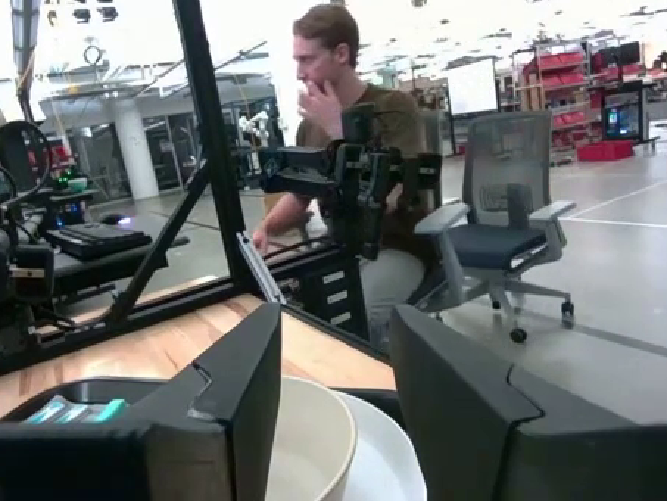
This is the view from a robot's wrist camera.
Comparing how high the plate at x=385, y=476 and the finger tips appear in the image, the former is lower.
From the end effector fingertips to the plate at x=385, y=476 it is 29 centimeters.
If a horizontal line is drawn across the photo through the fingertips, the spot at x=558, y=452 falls below it.
